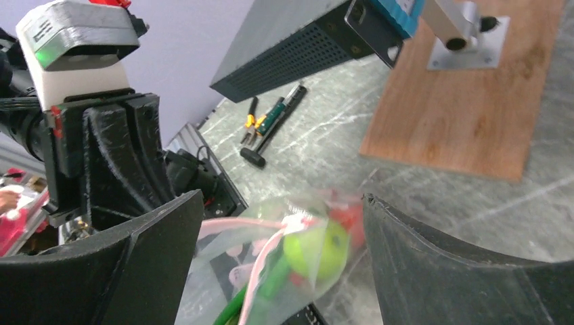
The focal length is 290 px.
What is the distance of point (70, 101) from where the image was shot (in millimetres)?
180

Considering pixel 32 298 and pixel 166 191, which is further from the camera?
pixel 166 191

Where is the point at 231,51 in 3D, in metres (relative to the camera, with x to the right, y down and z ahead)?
(-0.081, -0.145, 0.385)

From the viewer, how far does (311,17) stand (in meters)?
0.195

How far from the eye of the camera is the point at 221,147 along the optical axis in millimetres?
736

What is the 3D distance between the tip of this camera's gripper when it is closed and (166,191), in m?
0.115

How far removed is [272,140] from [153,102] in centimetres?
43.1

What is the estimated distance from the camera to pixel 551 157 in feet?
1.161

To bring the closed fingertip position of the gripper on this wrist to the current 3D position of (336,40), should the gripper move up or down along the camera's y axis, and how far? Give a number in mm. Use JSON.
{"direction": "up", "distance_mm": 100}

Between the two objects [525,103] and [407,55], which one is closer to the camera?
[525,103]

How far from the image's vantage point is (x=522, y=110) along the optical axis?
38.7 centimetres

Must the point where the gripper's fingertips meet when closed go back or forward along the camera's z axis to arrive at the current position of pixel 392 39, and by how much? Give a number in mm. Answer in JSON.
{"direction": "forward", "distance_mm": 25}

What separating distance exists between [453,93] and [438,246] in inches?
17.47

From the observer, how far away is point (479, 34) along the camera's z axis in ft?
1.525

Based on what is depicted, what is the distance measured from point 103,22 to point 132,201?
0.121 m

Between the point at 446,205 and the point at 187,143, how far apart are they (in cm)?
67.8

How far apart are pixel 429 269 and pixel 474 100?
43.7cm

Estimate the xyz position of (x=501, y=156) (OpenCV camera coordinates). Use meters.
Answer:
(0.269, -0.006, 0.374)

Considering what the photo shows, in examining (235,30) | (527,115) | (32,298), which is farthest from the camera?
(235,30)

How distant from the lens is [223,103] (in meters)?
0.827

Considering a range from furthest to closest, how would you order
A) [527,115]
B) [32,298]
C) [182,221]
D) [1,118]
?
[527,115] → [1,118] → [182,221] → [32,298]

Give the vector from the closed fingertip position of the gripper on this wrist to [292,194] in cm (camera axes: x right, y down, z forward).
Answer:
(0.5, 4.3, 39.4)

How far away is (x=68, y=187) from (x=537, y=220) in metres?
0.463

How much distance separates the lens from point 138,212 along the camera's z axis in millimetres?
216

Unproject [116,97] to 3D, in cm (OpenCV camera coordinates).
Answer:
(-12.3, -4.5, 20.3)

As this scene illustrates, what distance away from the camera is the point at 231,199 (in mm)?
616
